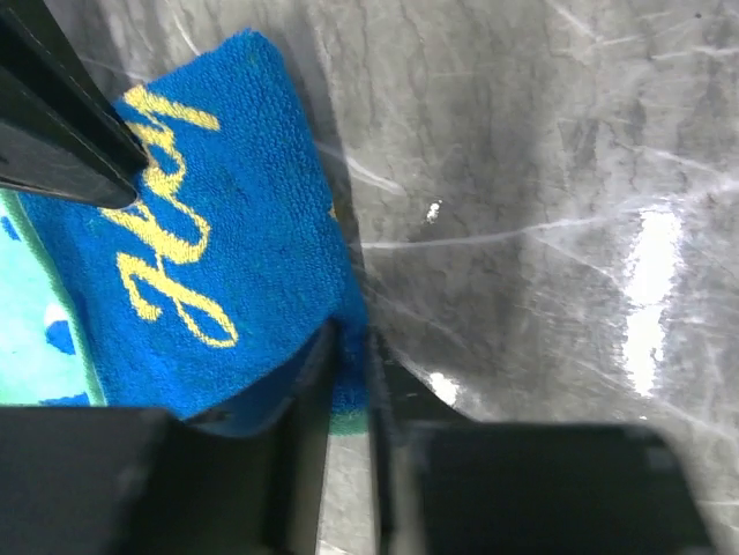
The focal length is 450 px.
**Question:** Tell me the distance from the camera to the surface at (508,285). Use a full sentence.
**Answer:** The scene depth at the surface at (508,285) is 13.2 centimetres.

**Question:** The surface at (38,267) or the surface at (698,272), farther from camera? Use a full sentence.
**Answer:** In terms of distance to the camera, between the surface at (38,267) and the surface at (698,272) the larger belongs to the surface at (38,267).

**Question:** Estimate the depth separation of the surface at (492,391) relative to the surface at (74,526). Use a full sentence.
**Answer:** Along the optical axis, the surface at (492,391) is offset behind the surface at (74,526) by 11.4 centimetres.

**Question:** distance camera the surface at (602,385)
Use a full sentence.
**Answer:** The estimated depth of the surface at (602,385) from the camera is 13.1 centimetres.

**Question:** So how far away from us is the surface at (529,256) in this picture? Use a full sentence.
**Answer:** The depth of the surface at (529,256) is 12.8 centimetres.

